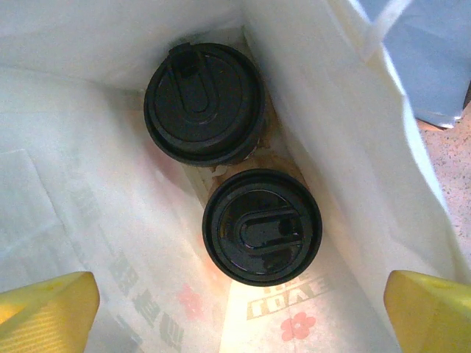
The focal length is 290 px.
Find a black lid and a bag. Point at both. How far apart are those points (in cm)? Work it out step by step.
Black lid: pixel (262, 223), depth ≈ 20.2 cm
Bag: pixel (96, 201), depth ≈ 15.2 cm
Gap in the image plane ≈ 9.4 cm
Depth gap = 20.2 - 15.2 = 5.0 cm
Straight-line distance = sqrt(gap in the image plane^2 + depth gap^2) = sqrt(9.4^2 + 5.0^2) = 10.6 cm
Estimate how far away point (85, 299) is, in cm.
8.7
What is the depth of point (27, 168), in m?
0.117
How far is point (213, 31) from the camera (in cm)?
20.2
